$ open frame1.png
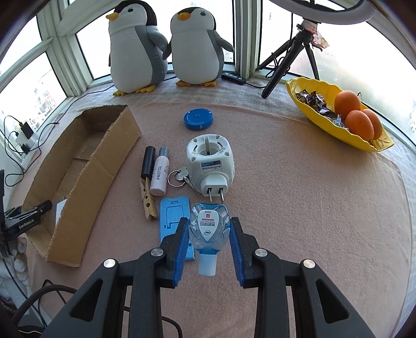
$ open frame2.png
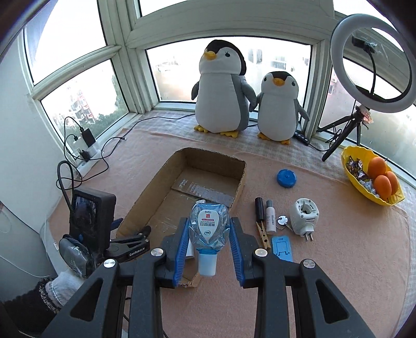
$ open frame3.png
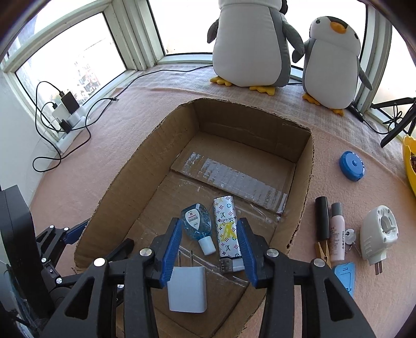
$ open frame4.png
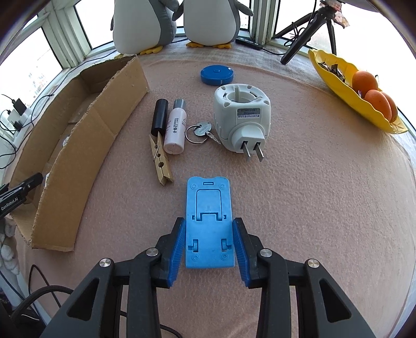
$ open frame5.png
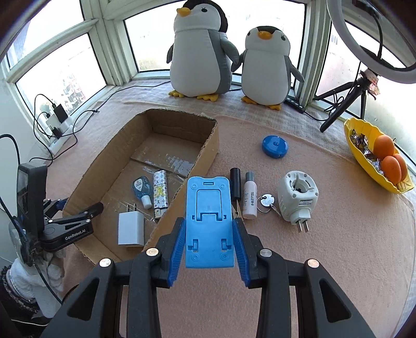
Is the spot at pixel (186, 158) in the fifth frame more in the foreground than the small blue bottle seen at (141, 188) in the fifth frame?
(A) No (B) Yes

(A)

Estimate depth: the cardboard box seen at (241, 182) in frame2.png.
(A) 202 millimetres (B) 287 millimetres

(B)

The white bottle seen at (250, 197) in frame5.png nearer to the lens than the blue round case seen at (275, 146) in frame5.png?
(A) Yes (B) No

(A)

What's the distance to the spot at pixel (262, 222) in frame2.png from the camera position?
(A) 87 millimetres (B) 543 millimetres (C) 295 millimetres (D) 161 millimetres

(C)

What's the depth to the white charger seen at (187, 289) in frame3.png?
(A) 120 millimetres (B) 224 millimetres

(A)

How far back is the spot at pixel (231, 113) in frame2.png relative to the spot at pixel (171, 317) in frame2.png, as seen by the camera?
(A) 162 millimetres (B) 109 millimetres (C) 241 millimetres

(C)

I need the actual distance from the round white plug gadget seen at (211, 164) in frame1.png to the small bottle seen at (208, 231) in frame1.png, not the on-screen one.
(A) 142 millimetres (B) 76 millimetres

(B)

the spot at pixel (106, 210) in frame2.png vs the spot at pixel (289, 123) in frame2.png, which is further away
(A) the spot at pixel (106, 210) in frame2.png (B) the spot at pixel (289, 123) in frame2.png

(B)

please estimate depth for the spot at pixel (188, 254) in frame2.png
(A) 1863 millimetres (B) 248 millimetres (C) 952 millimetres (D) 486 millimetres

(B)

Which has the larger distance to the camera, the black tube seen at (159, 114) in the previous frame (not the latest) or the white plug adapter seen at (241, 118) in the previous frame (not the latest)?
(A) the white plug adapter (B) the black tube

(B)

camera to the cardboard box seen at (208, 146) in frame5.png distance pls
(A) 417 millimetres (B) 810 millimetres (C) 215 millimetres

(C)

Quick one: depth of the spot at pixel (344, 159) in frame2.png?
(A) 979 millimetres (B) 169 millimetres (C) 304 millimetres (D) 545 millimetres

(C)

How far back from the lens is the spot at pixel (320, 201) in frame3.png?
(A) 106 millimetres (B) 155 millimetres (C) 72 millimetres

(B)

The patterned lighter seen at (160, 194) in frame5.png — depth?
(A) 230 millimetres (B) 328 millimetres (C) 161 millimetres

(A)

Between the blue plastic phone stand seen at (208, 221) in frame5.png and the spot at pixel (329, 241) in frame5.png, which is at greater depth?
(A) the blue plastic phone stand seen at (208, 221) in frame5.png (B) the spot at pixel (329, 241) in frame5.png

(B)

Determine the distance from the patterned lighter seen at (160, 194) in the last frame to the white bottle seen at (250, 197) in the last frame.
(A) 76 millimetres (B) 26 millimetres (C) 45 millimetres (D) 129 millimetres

(D)

